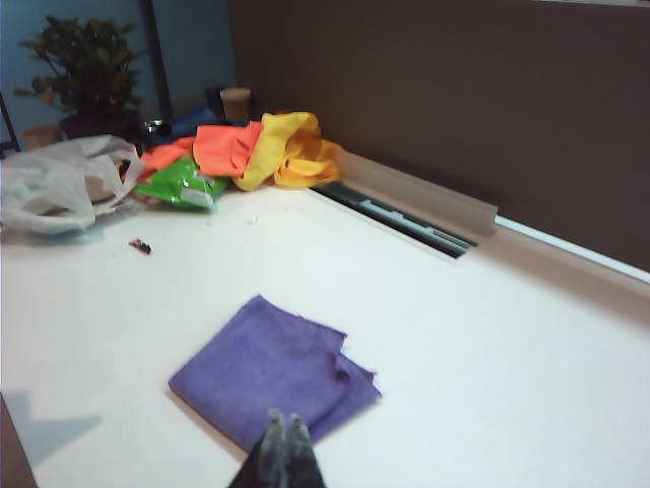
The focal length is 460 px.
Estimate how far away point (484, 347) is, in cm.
53.9
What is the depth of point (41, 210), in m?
0.702
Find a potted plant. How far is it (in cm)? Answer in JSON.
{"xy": [87, 76], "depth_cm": 84.0}
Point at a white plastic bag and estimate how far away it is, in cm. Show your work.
Position in the image: (62, 182)
Edge pixels: (63, 141), (78, 229)
Apparent size = sqrt((78 - 63)^2 + (229 - 141)^2) = 89 px
Physical size: about 14.8 cm
Distance = focal length * physical size / apparent size = 460 * 14.8 / 89 = 76.5 cm
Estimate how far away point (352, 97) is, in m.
0.867
